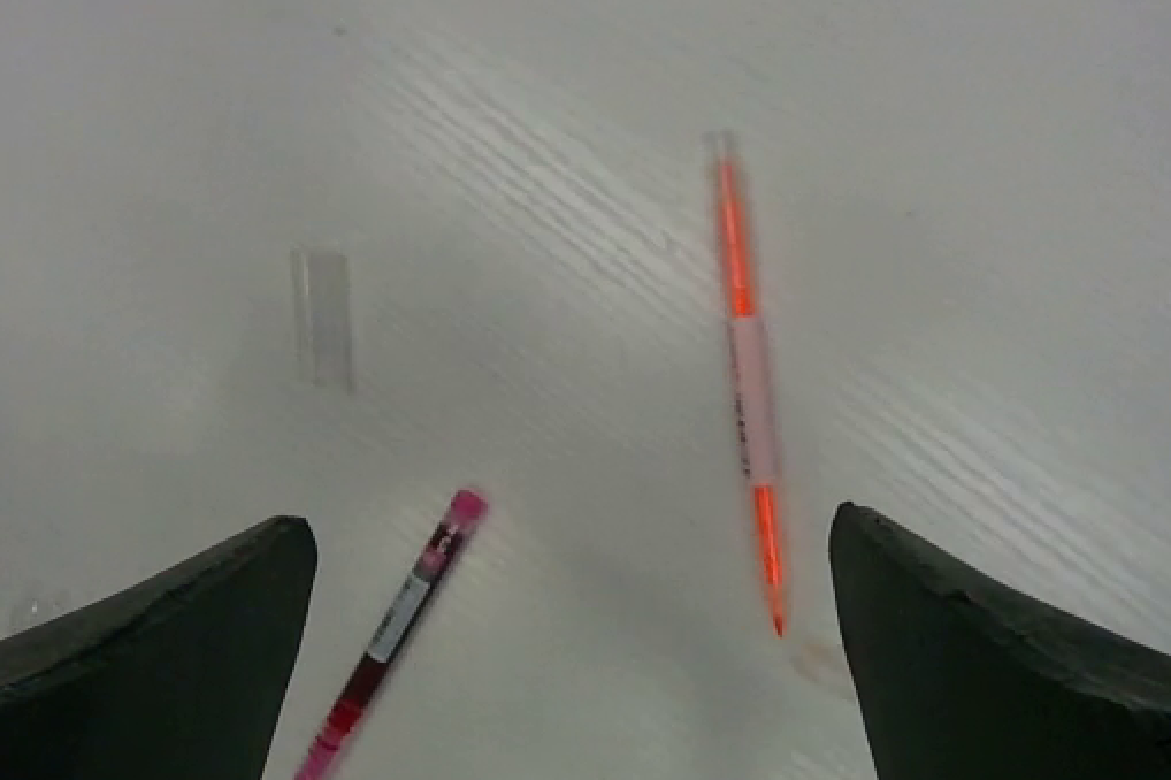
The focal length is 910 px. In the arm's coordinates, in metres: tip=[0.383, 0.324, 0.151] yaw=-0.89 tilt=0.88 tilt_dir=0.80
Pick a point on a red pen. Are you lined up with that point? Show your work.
Red pen: at (468, 509)
Spot straight below the gripper: (645, 477)
Offset right in the picture ≈ -0.055 m
Offset up in the picture ≈ -0.009 m
Picture right, in the arm's axes = (cos(yaw), sin(yaw)) = (cos(-0.89), sin(-0.89)) = (0.629, -0.777)
Picture up, in the arm's axes = (-sin(yaw), cos(yaw)) = (0.777, 0.629)
Move = offset right × picture right + offset up × picture up = -0.055 × (0.629, -0.777) + (-0.009) × (0.777, 0.629) = (-0.042, 0.037) m
Target = tip + move = (0.383, 0.324) + (-0.042, 0.037) = (0.341, 0.361) m
Distance to move = √((-0.042)² + 0.037²) = 0.056 m
Lined up (within 0.02 m)? 0.056 ≥ 0.02, so no
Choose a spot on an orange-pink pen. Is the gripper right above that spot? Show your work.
Orange-pink pen: at (748, 334)
Spot straight below the gripper: (645, 477)
Offset right in the picture ≈ 0.031 m
Offset up in the picture ≈ 0.042 m
Picture right, in the arm's axes = (cos(yaw), sin(yaw)) = (cos(-0.89), sin(-0.89)) = (0.629, -0.777)
Picture up, in the arm's axes = (-sin(yaw), cos(yaw)) = (0.777, 0.629)
Move = offset right × picture right + offset up × picture up = 0.031 × (0.629, -0.777) + 0.042 × (0.777, 0.629) = (0.052, 0.002) m
Target = tip + move = (0.383, 0.324) + (0.052, 0.002) = (0.435, 0.326) m
Distance to move = √(0.052² + 0.002²) = 0.052 m
Lined up (within 0.02 m)? 0.052 ≥ 0.02, so no
